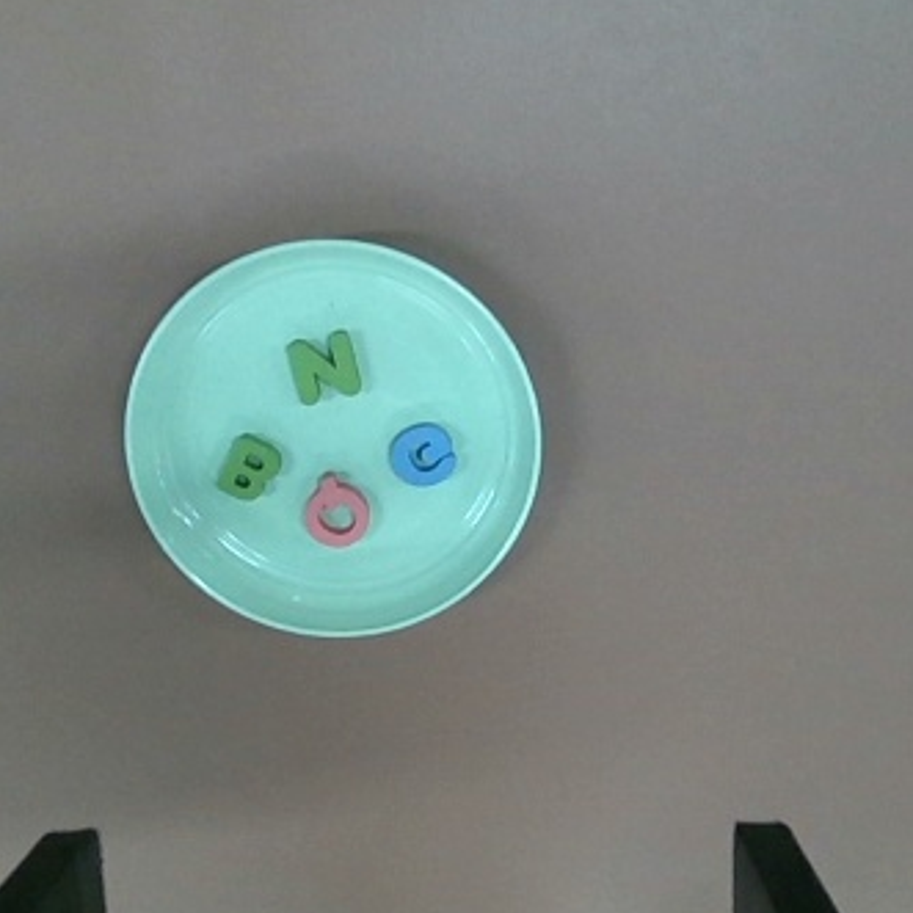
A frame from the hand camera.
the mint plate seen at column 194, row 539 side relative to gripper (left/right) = left
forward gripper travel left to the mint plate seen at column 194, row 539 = 36.7 cm
